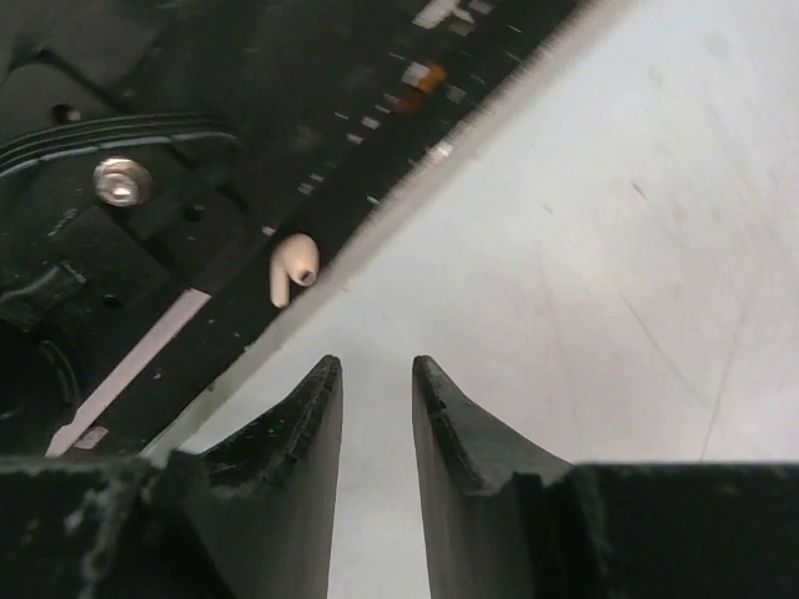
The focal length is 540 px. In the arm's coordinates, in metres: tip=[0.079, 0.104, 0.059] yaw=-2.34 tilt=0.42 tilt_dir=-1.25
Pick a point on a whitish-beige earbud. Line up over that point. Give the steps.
Whitish-beige earbud: at (296, 258)
Going straight down, the gripper lands at: (345, 276)
Gap right in the image ≈ -0.016 m
Gap up in the image ≈ 0.007 m
Image right, in the arm's axes = (cos(yaw), sin(yaw)) = (cos(-2.34), sin(-2.34)) = (-0.696, -0.718)
Image up, in the arm's axes = (-sin(yaw), cos(yaw)) = (0.718, -0.696)
Move = gap right × image right + gap up × image up = -0.016 × (-0.696, -0.718) + 0.007 × (0.718, -0.696) = (0.016, 0.007) m
New position = tip + move = (0.079, 0.104) + (0.016, 0.007) = (0.095, 0.111) m
Length of the move = √(0.016² + 0.007²) = 0.017 m
Lined up before moving (within 0.02 m)? 0.017 < 0.02, so yes
